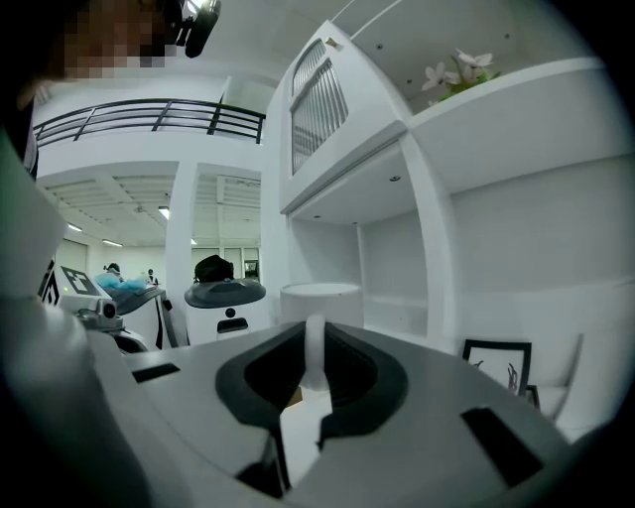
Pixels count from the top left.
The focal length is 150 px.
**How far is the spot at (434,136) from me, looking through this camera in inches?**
~4.4 in

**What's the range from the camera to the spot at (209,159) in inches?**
~54.1 in

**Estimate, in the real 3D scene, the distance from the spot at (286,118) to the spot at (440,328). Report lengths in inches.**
~21.8 in

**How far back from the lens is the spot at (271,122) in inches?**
~61.7 in

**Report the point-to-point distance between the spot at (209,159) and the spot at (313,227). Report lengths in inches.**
~75.5 in

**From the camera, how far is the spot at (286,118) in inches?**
~13.6 in

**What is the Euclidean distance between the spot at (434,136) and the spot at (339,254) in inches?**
~12.9 in

